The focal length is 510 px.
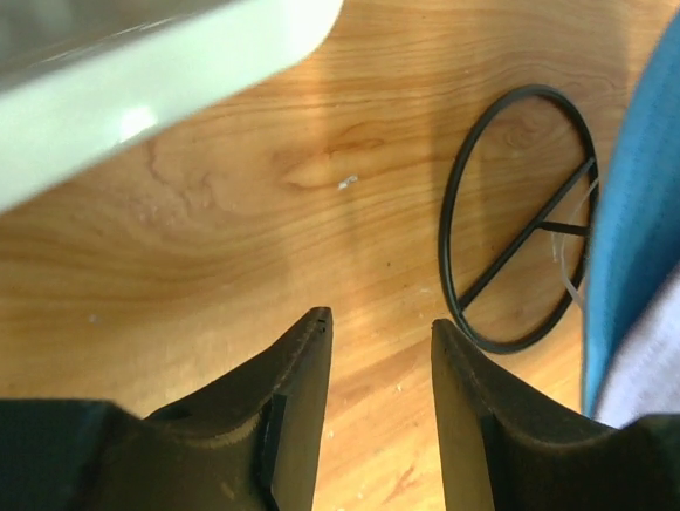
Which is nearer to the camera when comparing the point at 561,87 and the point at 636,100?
the point at 636,100

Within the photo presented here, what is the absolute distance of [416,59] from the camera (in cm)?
20.1

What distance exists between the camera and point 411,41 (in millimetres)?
198

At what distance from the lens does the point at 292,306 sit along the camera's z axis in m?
0.186

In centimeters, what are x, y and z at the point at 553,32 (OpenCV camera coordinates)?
(11.0, -11.5, 25.2)

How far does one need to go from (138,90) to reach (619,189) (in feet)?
0.409

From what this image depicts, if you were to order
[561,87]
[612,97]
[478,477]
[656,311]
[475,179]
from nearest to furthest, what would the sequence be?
[478,477]
[656,311]
[475,179]
[561,87]
[612,97]

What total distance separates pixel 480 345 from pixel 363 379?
0.079 meters

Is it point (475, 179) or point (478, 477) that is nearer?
point (478, 477)

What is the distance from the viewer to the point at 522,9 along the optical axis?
235mm

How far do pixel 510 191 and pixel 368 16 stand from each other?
0.117m

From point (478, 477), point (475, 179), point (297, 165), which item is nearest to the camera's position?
point (478, 477)

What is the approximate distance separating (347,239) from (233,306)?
5.1 cm

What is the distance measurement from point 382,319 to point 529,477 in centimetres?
16.5

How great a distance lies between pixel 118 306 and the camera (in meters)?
0.151

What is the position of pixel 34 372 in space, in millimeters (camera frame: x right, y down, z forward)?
(-81, 31, 141)

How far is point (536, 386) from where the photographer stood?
306mm

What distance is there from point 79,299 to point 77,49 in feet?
0.213

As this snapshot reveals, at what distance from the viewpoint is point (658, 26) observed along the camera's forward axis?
322 mm

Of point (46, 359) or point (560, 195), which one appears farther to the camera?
point (560, 195)

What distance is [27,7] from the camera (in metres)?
0.126

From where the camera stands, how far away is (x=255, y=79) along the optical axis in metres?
0.074

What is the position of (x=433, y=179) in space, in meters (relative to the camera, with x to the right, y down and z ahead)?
(0.041, -0.033, 0.219)
